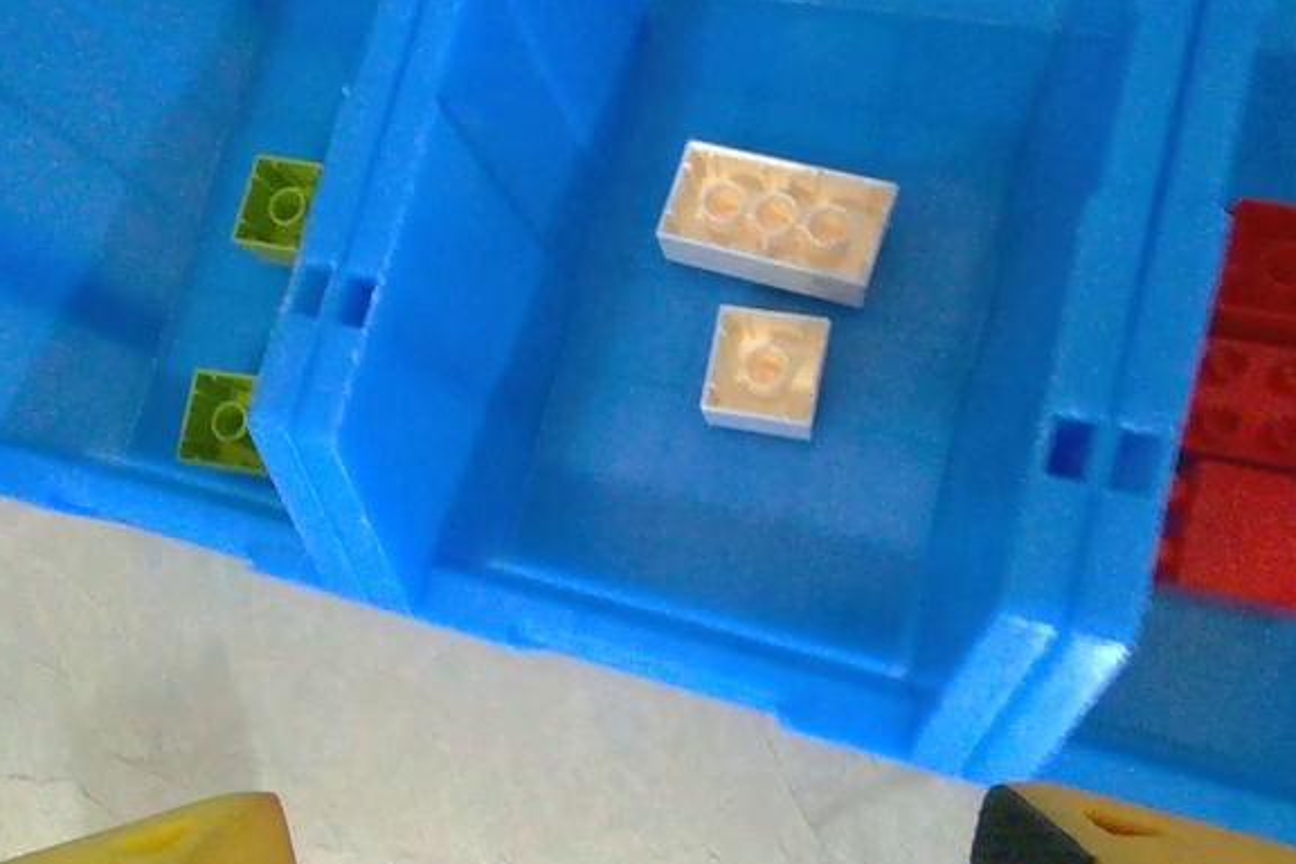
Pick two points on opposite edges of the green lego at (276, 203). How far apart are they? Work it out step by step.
Actual size ≈ 3.5 cm
Edges: (261, 258), (289, 158)
Size in the image = √((289 − 261)² + (258 − 158)²) = 104 px
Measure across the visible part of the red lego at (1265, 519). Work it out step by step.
Actual size ≈ 3.3 cm
Edges: (1250, 604), (1274, 473)
Size in the image = √((1274 − 1250)² + (604 − 473)²) = 133 px
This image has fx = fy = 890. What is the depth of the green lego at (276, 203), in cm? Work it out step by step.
Depth = focal length × actual size / size in the image = 890 × 3.5 / 104 = 30.0 cm
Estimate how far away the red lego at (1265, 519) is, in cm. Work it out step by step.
Depth = focal length × actual size / size in the image = 890 × 3.3 / 133 = 22.1 cm
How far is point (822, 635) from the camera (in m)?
0.261
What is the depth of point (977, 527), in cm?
19.2
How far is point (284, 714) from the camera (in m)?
0.298
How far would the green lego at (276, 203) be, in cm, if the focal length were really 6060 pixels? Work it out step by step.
Depth = focal length × actual size / size in the image = 6060 × 3.5 / 104 = 203.9 cm
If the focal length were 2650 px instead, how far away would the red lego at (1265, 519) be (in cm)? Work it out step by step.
Depth = focal length × actual size / size in the image = 2650 × 3.3 / 133 = 65.8 cm
